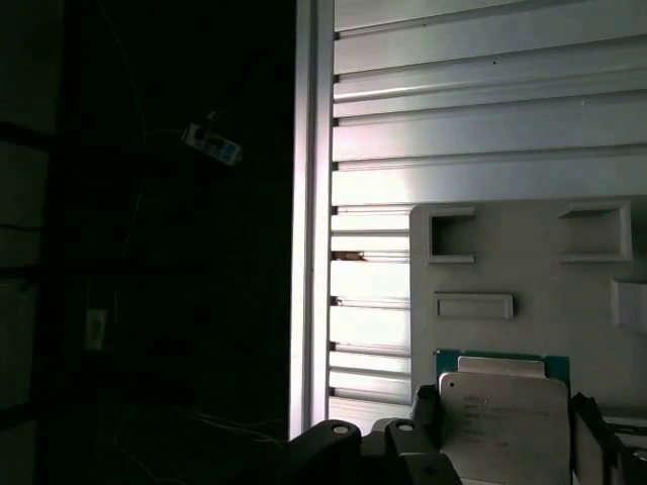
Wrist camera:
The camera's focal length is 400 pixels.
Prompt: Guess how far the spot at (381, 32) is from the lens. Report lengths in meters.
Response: Roughly 0.329 meters from the viewpoint.

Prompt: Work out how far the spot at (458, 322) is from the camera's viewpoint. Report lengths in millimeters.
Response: Depth: 295 millimeters.

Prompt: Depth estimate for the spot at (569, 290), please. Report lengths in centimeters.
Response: Looks like 28.2 centimeters.

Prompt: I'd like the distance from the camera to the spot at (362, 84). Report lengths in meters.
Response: That's 0.328 meters.

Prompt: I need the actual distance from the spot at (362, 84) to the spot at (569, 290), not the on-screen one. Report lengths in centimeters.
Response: Estimated: 22.3 centimeters.

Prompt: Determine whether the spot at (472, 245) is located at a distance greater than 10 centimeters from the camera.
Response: Yes

